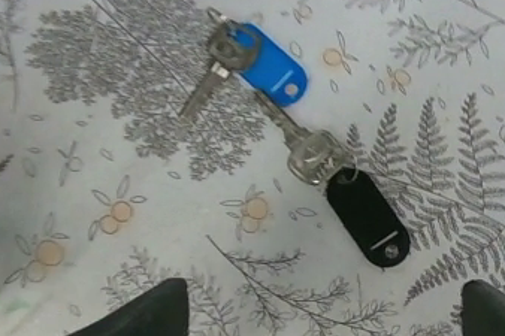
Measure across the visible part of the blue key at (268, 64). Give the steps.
Real size: about 2.2 cm
Edges: (251, 85), (282, 49)
Size in pixels = sqrt((282 - 251)^2 + (85 - 49)^2) = 48 px
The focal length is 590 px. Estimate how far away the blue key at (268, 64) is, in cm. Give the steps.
Depth = focal length * real size / size in pixels = 590 * 2.2 / 48 = 27.0 cm
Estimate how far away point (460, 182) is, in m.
0.263
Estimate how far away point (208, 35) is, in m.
0.273
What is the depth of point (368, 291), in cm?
25.6
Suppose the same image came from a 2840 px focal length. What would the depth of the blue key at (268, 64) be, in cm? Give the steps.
Depth = focal length * real size / size in pixels = 2840 * 2.2 / 48 = 130.2 cm
